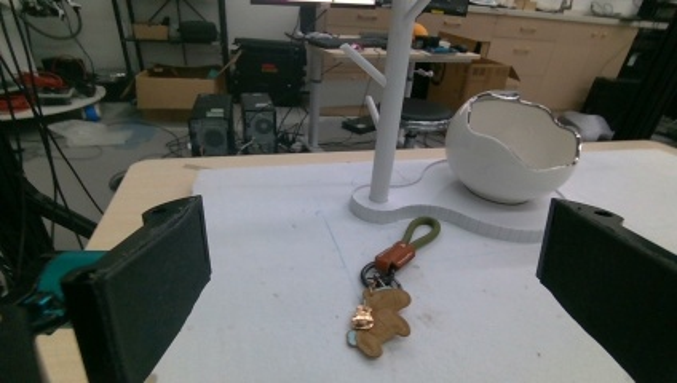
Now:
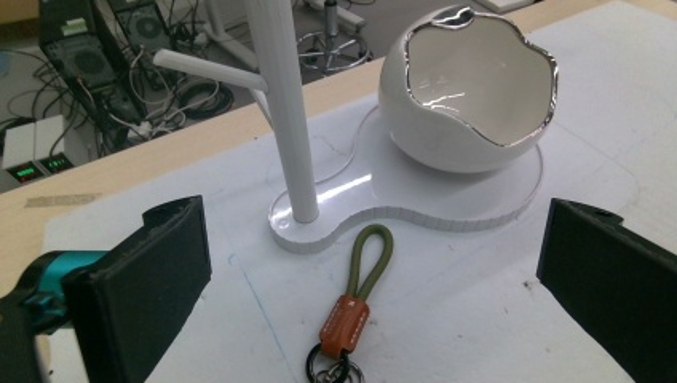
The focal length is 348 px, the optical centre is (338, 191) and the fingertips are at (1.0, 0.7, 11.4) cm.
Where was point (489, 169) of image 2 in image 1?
[524, 199]
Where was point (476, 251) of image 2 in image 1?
[507, 251]
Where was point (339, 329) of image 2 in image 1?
[391, 254]
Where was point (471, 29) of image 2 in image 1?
[519, 108]
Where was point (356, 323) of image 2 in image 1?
[404, 255]
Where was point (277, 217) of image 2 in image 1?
[357, 194]
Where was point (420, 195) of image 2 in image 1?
[467, 208]
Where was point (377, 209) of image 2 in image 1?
[432, 208]
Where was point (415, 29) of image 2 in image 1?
[479, 96]
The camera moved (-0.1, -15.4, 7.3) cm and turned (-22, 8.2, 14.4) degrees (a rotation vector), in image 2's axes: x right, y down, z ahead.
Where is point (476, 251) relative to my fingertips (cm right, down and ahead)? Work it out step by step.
Same point in image 1: (507, 251)
Lens distortion: small
Without the rotation = (507, 251) rotated by (22, -8.2, -14.4) degrees = (446, 80)
Disparity in y = 80 - 251 = -171 px
Pixels from centre = 80 - 191 = -111 px
Depth = (focal length · move down - pixels from centre · move ahead) / disparity = (348 · (-15.4) - (-111) · 7.3) / (-171) = (-5359.2 - (-810.3)) / (-171) = -4548.9 / (-171) = 26.6 cm
Right of the camera = (x - centre x) · depth / focal length = (476 - 338) · 26.6 / 348 = 10.5 cm
Down from the camera = (y - centre y) · depth / focal length = (251 - 191) · 26.6 / 348 = 4.6 cm
From the fingertips = (right, down, depth) - fingertips = (10.5, 4.6, 26.6) - (1.0, 0.7, 11.4) = (9.5, 3.9, 15.2) cm
Is that point where the fingertips would close? no
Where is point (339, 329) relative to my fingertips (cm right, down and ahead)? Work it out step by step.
Same point in image 1: (391, 254)
Lens distortion: small
Without the rotation = (391, 254) rotated by (22, -8.2, -14.4) degrees = (338, 111)
Disparity in y = 111 - 329 = -218 px
Pixels from centre = 111 - 191 = -80 px
Depth = (focal length · move down - pixels from centre · move ahead) / disparity = (348 · (-15.4) - (-80) · 7.3) / (-218) = (-5359.2 - (-584)) / (-218) = -4775.2 / (-218) = 21.9 cm
Right of the camera = (x - centre x) · depth / focal length = (339 - 338) · 21.9 / 348 = 0.1 cm
Down from the camera = (y - centre y) · depth / focal length = (329 - 191) · 21.9 / 348 = 8.7 cm
From the fingertips = (right, down, depth) - fingertips = (0.1, 8.7, 21.9) - (1.0, 0.7, 11.4) = (-0.9, 8.0, 10.5) cm
Is that point where the fingertips would close? no
